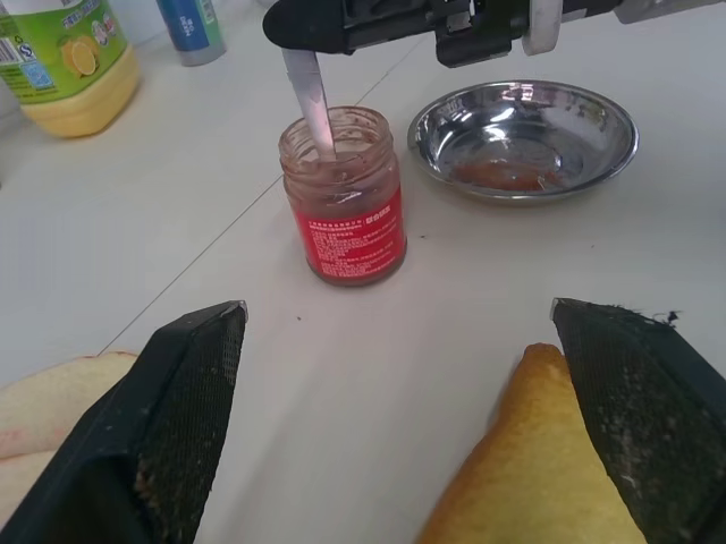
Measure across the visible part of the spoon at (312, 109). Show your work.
Real size ≈ 4.7 cm
Edges: (298, 50), (325, 159)
Size in the image = √((325 − 298)² + (159 − 50)²) = 112 px
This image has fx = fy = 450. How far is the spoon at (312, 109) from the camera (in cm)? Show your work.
Depth = focal length × real size ÷ size in the image = 450 × 4.7 ÷ 112 = 18.9 cm
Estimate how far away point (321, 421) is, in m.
0.206
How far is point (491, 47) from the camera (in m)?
0.159
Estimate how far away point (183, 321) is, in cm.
8.3
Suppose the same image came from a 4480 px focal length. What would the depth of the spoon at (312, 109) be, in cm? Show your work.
Depth = focal length × real size ÷ size in the image = 4480 × 4.7 ÷ 112 = 188.0 cm
